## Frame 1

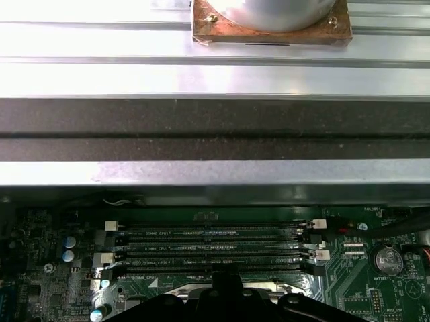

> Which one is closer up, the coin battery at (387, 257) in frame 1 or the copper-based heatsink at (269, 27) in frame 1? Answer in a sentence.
That would be the coin battery.
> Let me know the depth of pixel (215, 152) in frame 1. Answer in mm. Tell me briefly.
About 55 millimetres.
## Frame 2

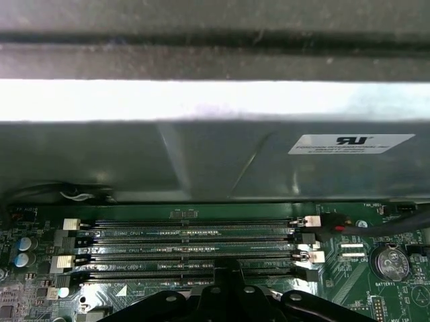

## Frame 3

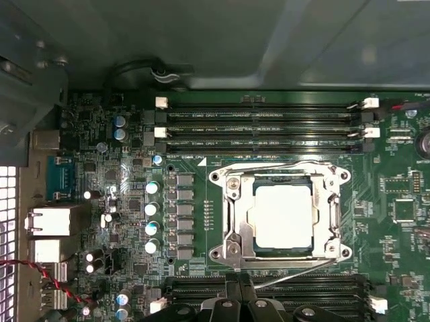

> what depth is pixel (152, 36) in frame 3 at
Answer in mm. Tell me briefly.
Roughly 129 millimetres.
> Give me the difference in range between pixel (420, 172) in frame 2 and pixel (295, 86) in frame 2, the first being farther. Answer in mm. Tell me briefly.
Around 80 millimetres, I think.
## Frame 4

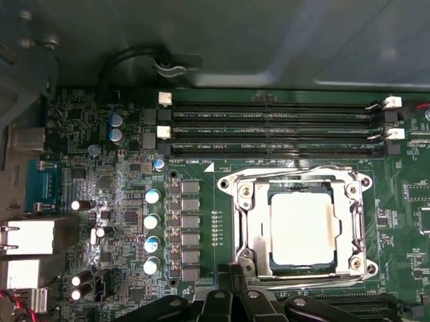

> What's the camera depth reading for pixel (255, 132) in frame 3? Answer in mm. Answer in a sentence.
It's 193 millimetres away.
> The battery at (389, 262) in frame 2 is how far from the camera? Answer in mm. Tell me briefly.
Roughly 166 millimetres from the viewpoint.
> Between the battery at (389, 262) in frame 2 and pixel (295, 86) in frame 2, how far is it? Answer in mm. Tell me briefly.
About 182 millimetres.
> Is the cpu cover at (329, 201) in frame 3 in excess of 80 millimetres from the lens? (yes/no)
Yes.
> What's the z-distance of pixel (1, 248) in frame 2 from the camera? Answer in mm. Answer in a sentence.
The depth is 162 millimetres.
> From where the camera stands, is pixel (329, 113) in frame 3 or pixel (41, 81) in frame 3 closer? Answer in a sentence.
Pixel (41, 81) in frame 3 sits closer.
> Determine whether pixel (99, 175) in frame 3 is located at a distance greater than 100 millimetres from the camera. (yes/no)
Yes.
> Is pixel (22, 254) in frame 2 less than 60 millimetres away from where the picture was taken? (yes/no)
No.
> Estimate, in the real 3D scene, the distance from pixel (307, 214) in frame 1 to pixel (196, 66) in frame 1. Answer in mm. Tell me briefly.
167 millimetres or so.
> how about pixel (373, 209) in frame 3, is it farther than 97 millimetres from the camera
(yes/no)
Yes.
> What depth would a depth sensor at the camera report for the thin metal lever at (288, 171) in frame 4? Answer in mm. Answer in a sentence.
The camera is 171 millimetres from the thin metal lever at (288, 171) in frame 4.
